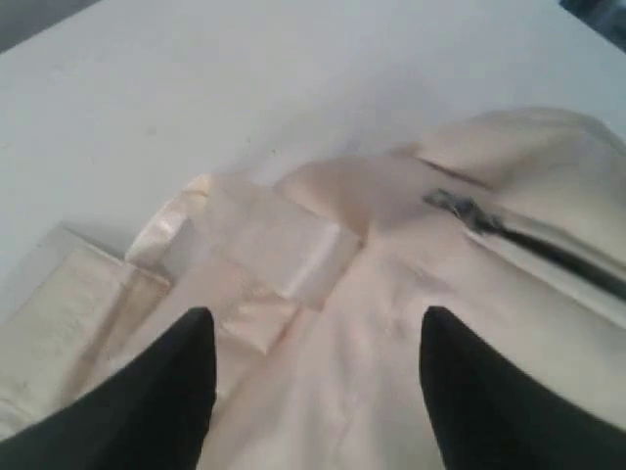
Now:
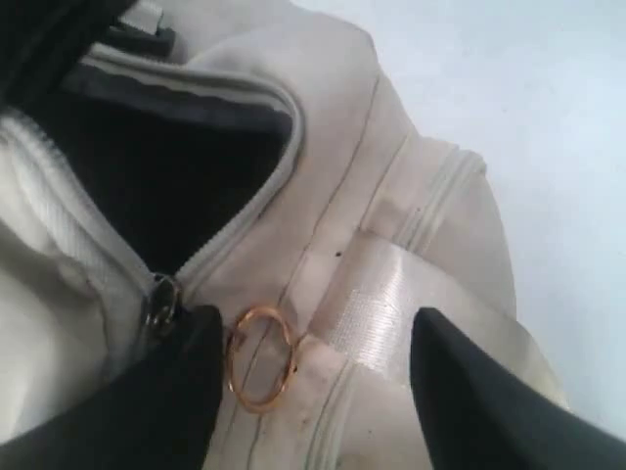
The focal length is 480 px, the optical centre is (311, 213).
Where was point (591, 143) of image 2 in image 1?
out of view
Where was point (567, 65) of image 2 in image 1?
out of view
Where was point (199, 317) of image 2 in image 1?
on the gripper
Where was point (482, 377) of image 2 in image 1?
on the gripper
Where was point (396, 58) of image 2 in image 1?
out of view
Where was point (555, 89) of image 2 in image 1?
out of view
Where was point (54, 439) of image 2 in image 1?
on the gripper
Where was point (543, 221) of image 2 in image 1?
out of view
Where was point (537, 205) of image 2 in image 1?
out of view
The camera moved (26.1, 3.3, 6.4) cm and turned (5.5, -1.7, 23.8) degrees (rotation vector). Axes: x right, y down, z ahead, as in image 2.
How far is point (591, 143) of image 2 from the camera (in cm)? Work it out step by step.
Same point in image 1: out of view, so can't triangulate
Estimated depth ≈ 33.1 cm
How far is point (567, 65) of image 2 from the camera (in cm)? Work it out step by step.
Same point in image 1: out of view, so can't triangulate
Estimated depth ≈ 37.2 cm
